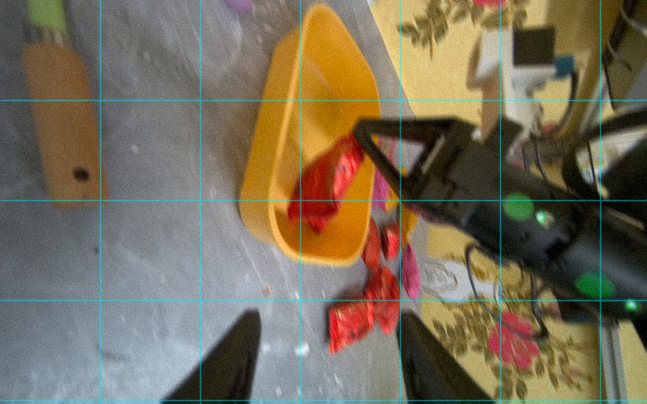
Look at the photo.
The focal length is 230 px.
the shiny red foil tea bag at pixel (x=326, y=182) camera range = 202 millimetres.
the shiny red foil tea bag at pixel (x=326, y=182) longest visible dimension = 88 millimetres.
